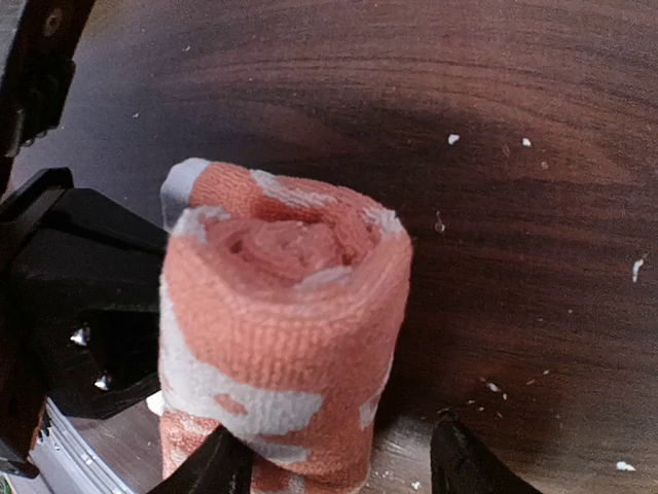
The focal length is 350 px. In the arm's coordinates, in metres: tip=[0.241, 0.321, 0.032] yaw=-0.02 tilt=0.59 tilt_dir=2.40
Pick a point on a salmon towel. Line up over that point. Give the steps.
Salmon towel: at (325, 324)
Where the gripper would land: (339, 431)
Error right in the image ≈ 0.012 m, after correcting for the viewing angle (in raw pixels, the point is left of the landing spot)
Error up in the image ≈ 0.042 m
Image right, in the arm's axes = (cos(yaw), sin(yaw)) = (cos(-0.02), sin(-0.02)) = (1.000, -0.020)
Image up, in the arm's axes = (-sin(yaw), cos(yaw)) = (0.020, 1.000)
Move = error right × image right + error up × image up = 0.012 × (1.000, -0.020) + 0.042 × (0.020, 1.000) = (0.013, 0.042) m
Target = tip + move = (0.241, 0.321) + (0.013, 0.042) = (0.254, 0.363) m
Distance to move = √(0.013² + 0.042²) = 0.044 m
Lined up to begin with (within 0.02 m)? 0.044 ≥ 0.02, so no
